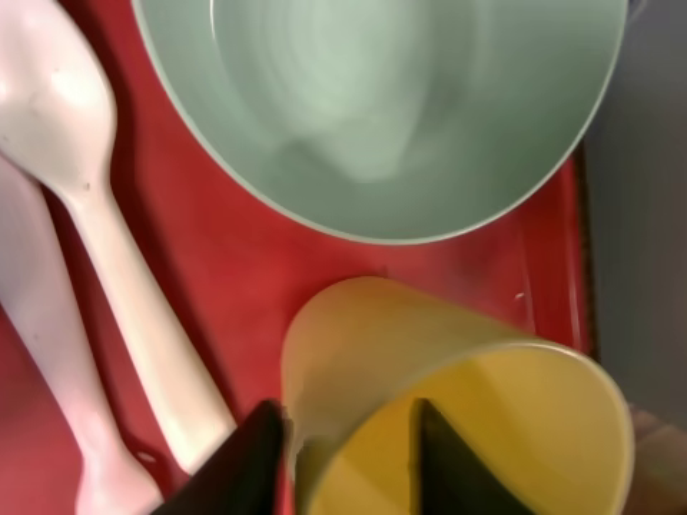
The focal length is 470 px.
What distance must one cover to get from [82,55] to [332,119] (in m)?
0.070

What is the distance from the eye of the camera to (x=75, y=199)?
12.5 cm

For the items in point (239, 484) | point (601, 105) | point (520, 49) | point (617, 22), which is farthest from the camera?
point (601, 105)

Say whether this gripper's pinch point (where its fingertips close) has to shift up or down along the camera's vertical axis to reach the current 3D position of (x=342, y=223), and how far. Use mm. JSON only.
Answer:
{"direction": "up", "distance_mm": 43}

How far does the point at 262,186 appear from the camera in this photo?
107 millimetres

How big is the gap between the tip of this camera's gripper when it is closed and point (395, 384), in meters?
0.018

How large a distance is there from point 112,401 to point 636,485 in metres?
0.258

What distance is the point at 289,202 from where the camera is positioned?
11.2cm

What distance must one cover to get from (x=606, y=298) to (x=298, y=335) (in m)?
0.137

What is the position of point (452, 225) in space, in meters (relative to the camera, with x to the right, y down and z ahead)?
(0.029, -0.008, 0.121)

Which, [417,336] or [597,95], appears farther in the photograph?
[597,95]

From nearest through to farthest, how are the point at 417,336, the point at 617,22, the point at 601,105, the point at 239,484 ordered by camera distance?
the point at 239,484 → the point at 417,336 → the point at 617,22 → the point at 601,105

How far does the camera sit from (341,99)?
0.482 feet

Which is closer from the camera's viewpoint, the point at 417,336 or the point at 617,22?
the point at 417,336

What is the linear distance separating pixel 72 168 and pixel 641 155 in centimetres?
18.2

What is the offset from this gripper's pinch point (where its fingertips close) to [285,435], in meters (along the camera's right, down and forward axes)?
(-0.012, 0.003, 0.001)

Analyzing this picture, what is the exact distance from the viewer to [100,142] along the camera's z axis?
0.125 m

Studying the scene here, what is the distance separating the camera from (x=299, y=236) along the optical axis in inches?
6.16

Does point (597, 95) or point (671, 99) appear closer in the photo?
point (597, 95)

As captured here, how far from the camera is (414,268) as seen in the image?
0.172 m

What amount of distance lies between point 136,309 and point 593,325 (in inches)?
7.38

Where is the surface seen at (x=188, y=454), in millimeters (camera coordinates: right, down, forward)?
(-52, 66, 155)

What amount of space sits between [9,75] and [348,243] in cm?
10.5

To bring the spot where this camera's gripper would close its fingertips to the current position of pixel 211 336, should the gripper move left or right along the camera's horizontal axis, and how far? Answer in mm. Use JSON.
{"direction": "left", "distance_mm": 45}

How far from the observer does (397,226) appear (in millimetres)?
125

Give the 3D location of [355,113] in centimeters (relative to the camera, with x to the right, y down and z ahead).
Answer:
(0.4, -4.6, 14.9)

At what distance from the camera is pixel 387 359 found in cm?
9.4
